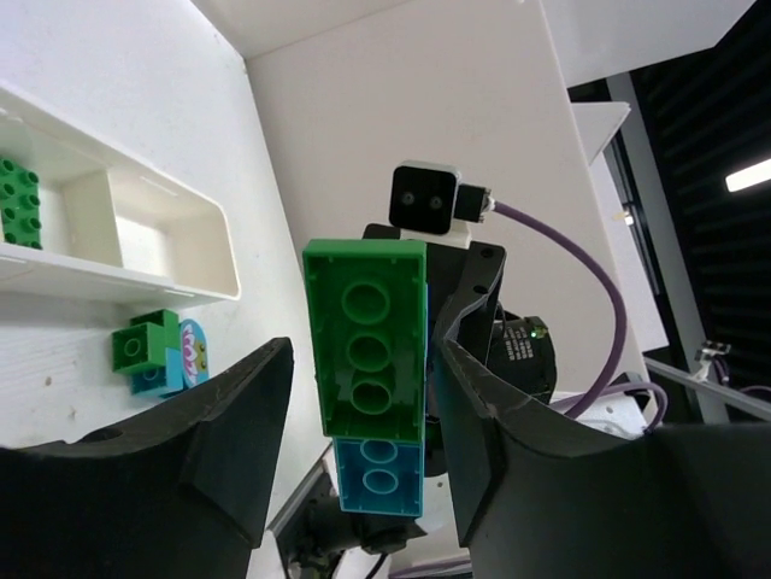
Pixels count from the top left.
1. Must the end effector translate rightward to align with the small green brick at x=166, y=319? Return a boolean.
false
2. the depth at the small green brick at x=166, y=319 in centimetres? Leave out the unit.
37.0
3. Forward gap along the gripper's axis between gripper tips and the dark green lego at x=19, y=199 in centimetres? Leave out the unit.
14.3
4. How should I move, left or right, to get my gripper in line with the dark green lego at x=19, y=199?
left
